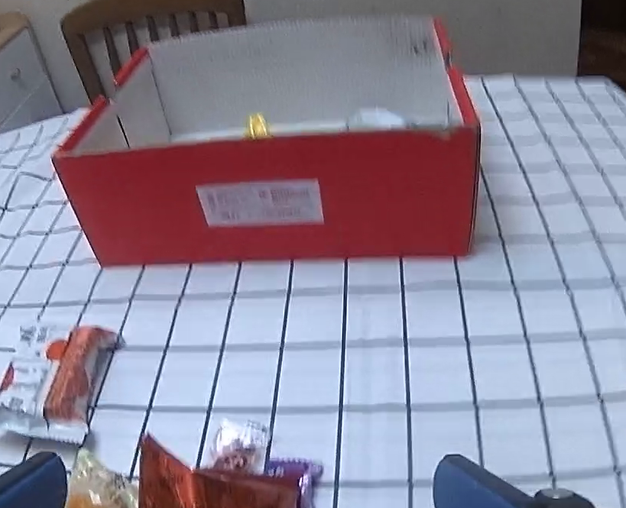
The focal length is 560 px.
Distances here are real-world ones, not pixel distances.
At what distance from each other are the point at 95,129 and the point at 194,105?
6.16 inches

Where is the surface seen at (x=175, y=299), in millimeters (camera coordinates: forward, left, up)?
(385, 95, -31)

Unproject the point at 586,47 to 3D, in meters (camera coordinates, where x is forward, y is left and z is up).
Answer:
(2.485, -1.375, 1.057)

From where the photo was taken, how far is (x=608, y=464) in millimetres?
257

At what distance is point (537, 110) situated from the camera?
21.19 inches

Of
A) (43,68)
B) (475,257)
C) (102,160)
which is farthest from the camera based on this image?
(43,68)

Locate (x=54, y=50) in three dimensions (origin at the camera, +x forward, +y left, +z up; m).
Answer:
(1.193, 0.593, 0.501)

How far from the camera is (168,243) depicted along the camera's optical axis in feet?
1.304

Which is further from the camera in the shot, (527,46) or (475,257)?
(527,46)

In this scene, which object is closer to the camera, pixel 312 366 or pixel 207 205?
pixel 312 366

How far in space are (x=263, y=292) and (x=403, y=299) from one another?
0.094 meters

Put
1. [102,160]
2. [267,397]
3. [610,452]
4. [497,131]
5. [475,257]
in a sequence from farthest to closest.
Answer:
[497,131] > [475,257] > [102,160] > [267,397] > [610,452]

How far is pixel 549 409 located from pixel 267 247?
213 millimetres

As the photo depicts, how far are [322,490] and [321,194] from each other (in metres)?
0.178

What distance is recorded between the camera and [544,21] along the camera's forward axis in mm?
1180

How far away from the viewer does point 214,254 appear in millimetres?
402

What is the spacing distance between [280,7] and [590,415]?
111.1 centimetres

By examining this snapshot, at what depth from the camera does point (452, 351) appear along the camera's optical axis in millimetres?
327

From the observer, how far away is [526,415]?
287 mm

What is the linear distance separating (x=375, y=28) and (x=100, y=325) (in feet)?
1.117

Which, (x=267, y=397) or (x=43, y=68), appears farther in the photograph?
(x=43, y=68)

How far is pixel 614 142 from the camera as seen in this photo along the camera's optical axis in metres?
0.486

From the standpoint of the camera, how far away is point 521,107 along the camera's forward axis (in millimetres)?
543
